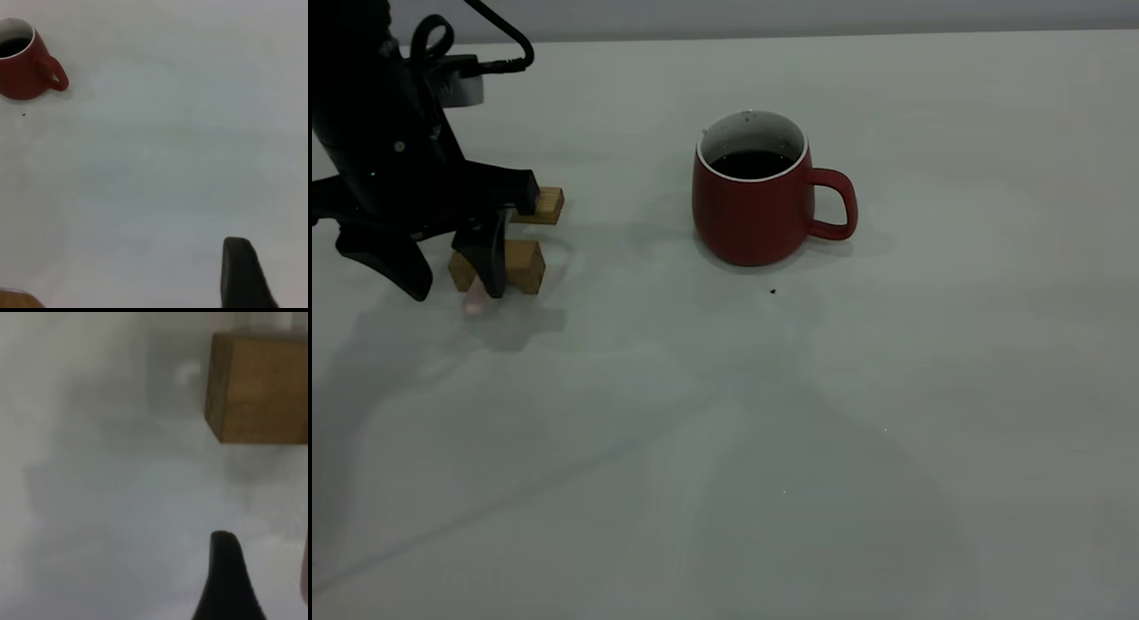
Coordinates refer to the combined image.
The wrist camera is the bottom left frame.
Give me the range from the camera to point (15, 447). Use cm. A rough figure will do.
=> 17 cm from the camera.
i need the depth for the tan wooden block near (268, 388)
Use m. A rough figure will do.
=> 0.13 m from the camera.
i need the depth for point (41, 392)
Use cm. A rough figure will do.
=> It's roughly 16 cm from the lens.
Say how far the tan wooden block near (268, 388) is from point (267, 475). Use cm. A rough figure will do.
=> It's about 6 cm.
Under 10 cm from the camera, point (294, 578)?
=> No
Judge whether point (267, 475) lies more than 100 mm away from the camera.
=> Yes
